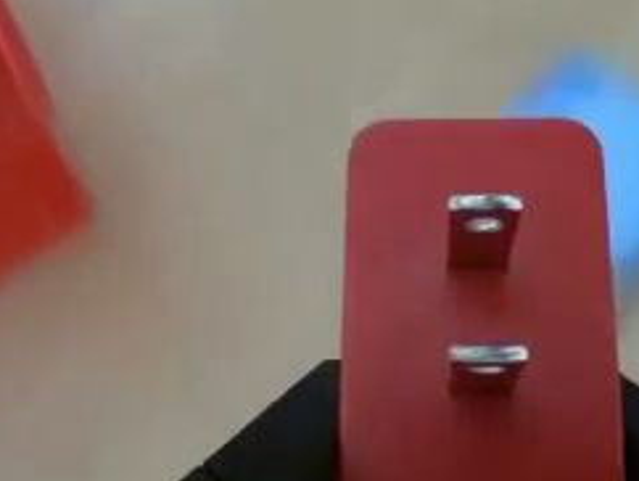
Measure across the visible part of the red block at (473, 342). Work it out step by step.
Actual span ≈ 2.7 cm
Edge pixels: (341, 342), (616, 342)
Span in the image = 616 − 341 = 275 px
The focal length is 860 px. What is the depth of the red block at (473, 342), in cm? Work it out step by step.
Depth = focal length × actual span / span in the image = 860 × 2.7 / 275 = 8.4 cm
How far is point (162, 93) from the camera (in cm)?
23.8
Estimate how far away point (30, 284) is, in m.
0.218
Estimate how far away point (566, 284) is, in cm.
8.4
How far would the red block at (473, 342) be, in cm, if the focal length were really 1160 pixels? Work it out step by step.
Depth = focal length × actual span / span in the image = 1160 × 2.7 / 275 = 11.4 cm
